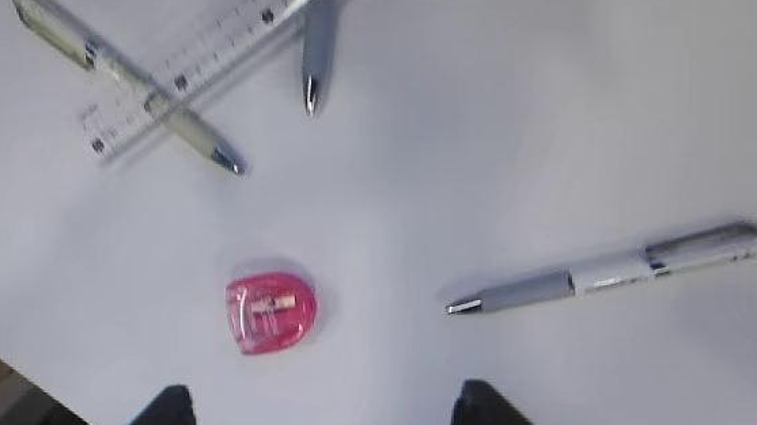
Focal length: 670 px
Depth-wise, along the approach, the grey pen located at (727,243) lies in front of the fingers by 0.16 m.
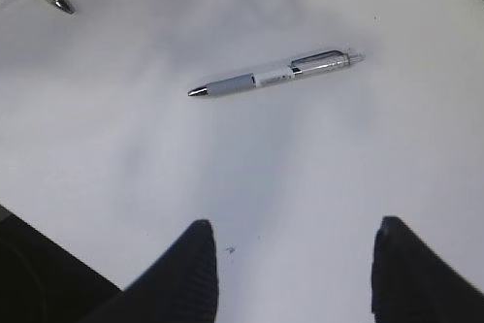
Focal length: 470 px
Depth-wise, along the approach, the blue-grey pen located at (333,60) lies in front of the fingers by 0.29 m.
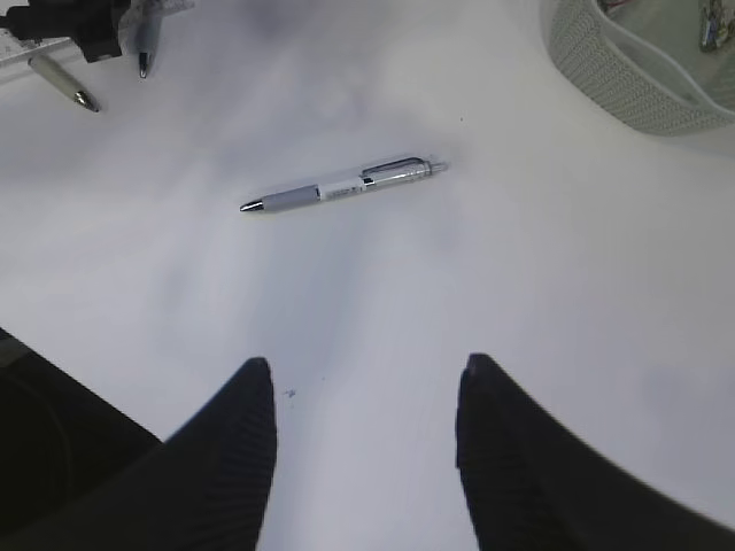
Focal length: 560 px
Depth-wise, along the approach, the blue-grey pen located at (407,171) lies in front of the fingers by 0.29 m.
